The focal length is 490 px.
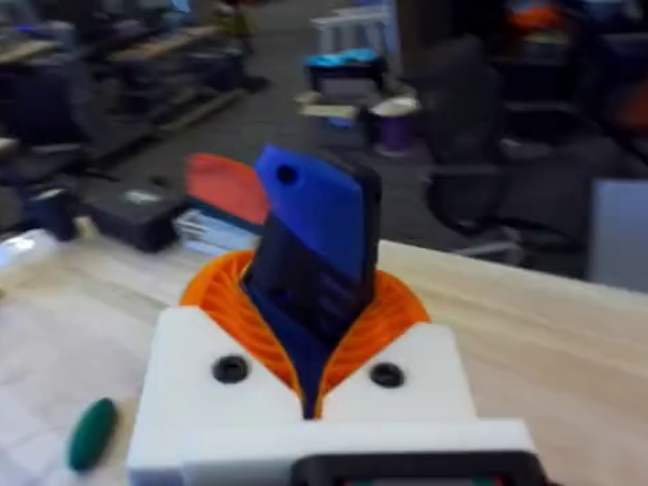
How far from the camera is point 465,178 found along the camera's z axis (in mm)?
1661

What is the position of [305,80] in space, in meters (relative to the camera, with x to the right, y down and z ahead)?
(-0.183, -1.604, 4.837)

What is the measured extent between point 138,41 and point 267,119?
1626 millimetres

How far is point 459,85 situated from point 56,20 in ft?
13.349

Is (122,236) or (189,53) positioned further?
(189,53)

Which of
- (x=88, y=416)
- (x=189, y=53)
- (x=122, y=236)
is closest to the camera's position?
(x=88, y=416)

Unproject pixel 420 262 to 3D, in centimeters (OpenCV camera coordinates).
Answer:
(14.2, 2.9, 73.9)

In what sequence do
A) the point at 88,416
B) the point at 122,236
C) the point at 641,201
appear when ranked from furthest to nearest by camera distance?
the point at 641,201, the point at 122,236, the point at 88,416

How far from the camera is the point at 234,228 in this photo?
2.646 feet

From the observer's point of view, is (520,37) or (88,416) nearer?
(88,416)

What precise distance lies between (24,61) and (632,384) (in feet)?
15.809

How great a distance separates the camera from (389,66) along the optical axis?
11.175ft

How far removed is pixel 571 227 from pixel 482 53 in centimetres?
64.3

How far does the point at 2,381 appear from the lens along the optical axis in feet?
2.139

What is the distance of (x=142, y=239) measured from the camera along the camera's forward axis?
86.7 centimetres

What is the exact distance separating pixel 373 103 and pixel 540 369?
9.352 ft

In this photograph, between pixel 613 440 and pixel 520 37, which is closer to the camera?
pixel 613 440

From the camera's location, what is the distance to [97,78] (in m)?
4.534

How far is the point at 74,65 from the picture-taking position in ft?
13.426

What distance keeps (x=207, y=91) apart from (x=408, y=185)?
112.71 inches

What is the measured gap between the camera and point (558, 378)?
529 mm

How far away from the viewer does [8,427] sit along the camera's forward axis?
0.583 metres

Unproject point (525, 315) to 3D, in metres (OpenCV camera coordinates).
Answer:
(0.245, 0.088, 0.615)
